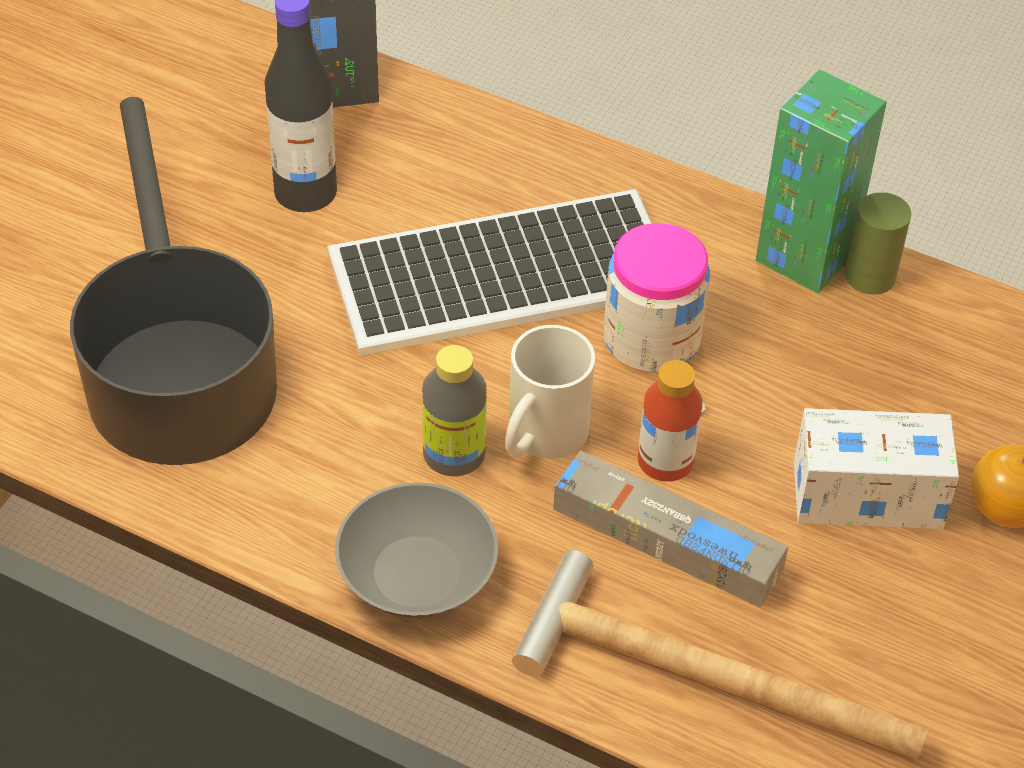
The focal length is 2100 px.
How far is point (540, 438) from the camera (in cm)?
178.4
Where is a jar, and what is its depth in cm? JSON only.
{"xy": [656, 296], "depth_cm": 179.3}
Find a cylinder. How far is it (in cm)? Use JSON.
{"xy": [877, 243], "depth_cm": 188.6}
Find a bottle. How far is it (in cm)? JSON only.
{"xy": [300, 114], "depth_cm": 189.3}
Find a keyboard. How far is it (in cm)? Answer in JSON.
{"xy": [482, 271], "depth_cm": 192.1}
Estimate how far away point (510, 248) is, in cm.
194.0
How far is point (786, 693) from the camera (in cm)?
162.9
